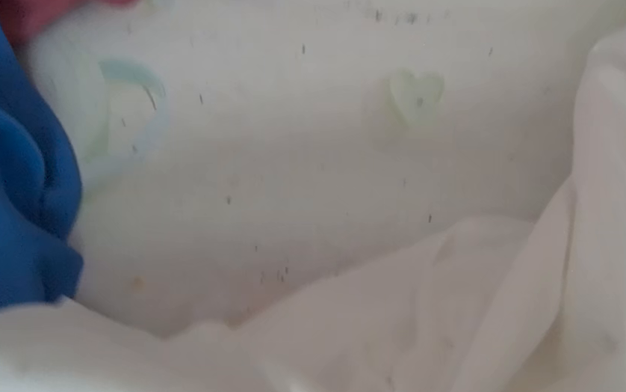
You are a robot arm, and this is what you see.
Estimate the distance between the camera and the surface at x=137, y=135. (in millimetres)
341

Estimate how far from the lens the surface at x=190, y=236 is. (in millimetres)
317

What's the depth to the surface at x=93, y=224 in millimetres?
336

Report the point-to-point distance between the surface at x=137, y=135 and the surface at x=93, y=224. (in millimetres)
57

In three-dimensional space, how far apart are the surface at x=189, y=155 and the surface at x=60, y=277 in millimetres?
97

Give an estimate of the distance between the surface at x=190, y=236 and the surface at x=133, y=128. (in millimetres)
79

